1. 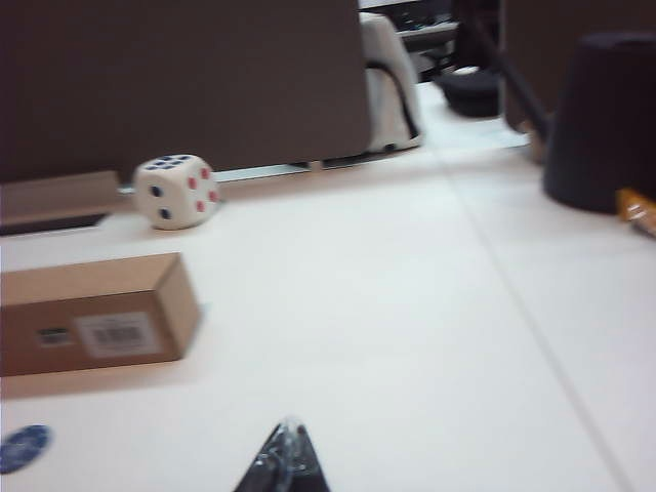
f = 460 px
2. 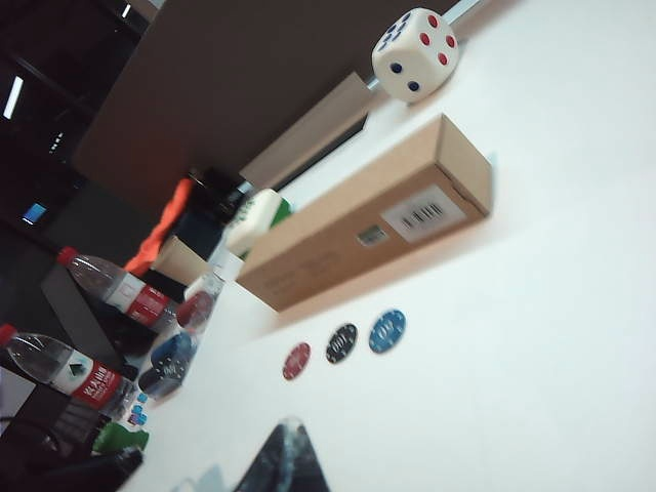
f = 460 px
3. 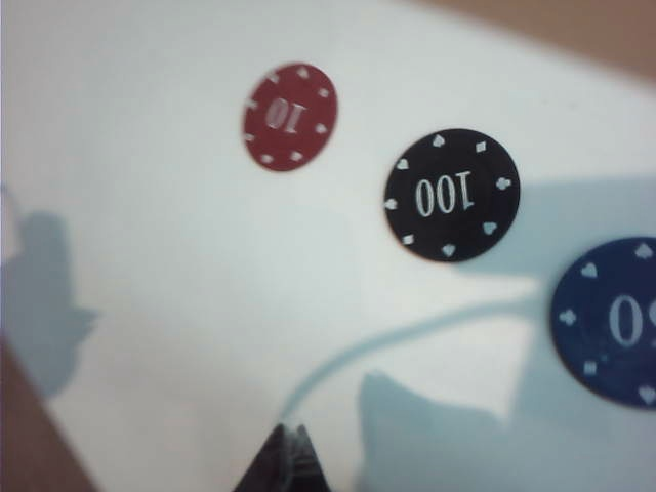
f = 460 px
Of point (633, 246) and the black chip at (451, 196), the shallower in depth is point (633, 246).
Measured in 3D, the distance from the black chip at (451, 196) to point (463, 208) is 0.5 cm.
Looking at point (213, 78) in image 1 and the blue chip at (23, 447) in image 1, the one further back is point (213, 78) in image 1.
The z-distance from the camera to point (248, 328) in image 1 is 40.4 cm.
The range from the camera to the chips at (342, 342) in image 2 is 41.1 cm.
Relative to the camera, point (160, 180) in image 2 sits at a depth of 113.4 cm.
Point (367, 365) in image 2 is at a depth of 36.7 cm.
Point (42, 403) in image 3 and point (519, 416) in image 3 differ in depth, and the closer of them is point (519, 416) in image 3.
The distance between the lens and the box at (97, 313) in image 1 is 36.2 cm.
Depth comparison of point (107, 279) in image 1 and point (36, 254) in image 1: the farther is point (36, 254) in image 1.
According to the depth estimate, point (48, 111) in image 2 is 306.1 cm from the camera.
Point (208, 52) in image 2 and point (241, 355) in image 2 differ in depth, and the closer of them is point (241, 355) in image 2.
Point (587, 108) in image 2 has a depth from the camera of 35.2 cm.
